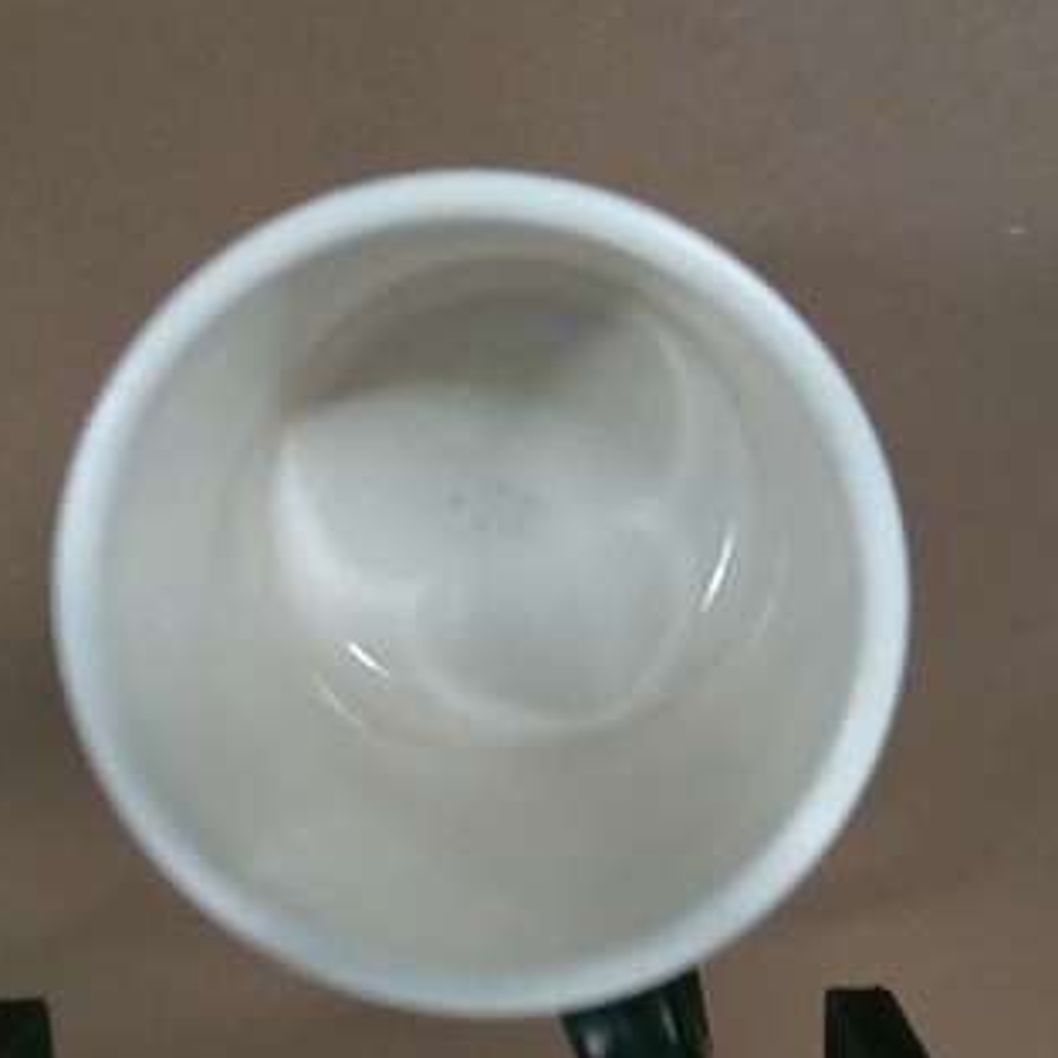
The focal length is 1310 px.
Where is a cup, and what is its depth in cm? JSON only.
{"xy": [481, 549], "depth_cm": 21.9}
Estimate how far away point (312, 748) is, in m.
0.217
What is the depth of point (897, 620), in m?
0.221
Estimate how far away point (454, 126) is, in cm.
21.7
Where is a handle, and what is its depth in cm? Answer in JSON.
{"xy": [640, 1046], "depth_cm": 19.0}
